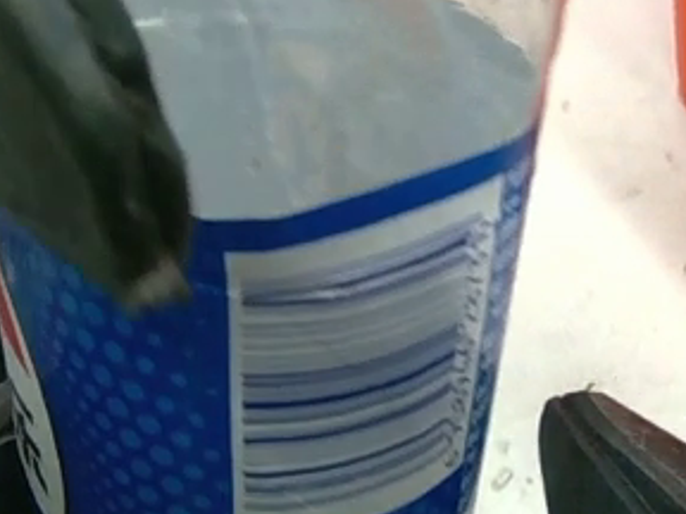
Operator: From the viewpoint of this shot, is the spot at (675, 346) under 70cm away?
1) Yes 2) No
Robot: 1
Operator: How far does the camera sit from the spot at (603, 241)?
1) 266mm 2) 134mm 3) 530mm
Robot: 3
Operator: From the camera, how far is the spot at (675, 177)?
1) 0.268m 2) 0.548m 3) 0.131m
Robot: 2
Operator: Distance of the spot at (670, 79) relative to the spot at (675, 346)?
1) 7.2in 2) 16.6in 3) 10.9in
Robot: 1
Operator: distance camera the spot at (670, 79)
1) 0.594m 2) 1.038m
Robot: 1
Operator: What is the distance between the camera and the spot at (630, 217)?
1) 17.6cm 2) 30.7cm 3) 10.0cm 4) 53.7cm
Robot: 4
